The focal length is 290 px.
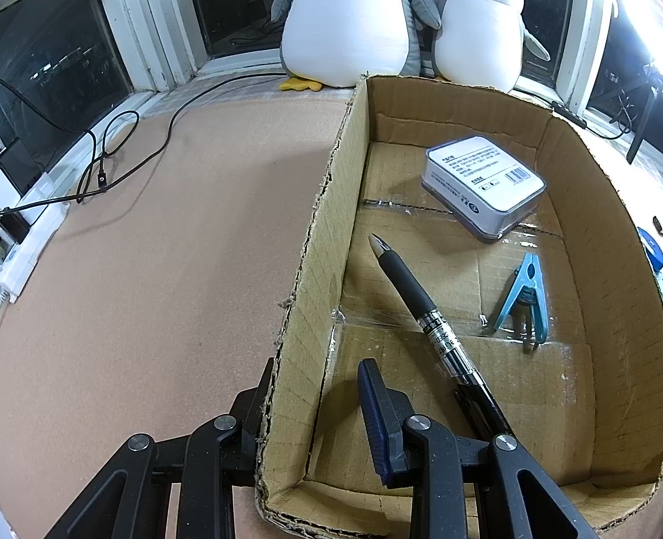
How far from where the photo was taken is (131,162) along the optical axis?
0.268 meters

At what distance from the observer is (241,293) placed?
0.161 m

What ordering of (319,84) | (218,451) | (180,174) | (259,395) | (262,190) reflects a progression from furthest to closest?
(319,84) > (180,174) > (262,190) > (259,395) > (218,451)

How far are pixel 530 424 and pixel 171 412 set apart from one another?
7.20 inches

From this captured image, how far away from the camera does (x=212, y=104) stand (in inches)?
12.84

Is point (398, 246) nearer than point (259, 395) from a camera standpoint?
No

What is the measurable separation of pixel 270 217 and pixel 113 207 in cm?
17.4

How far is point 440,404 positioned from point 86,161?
19.12 inches

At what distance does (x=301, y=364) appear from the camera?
0.093m

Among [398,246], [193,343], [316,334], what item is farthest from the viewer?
[398,246]

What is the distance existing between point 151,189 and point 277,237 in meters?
0.150

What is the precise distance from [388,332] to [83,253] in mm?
260

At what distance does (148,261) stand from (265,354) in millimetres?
116

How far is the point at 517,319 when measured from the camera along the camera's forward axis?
0.446ft

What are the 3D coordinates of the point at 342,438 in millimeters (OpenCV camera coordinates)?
(5, 73, 112)

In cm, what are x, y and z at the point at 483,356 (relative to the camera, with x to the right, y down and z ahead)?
(7.6, 4.2, 12.7)

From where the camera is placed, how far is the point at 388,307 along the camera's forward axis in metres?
0.146

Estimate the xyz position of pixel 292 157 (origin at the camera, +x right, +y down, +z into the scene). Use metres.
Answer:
(-0.031, -0.093, 0.231)

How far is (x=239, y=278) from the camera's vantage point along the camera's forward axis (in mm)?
167

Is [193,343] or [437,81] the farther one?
[437,81]

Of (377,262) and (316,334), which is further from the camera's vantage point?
(377,262)

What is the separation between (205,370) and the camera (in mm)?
137

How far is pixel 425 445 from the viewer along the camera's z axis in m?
0.066
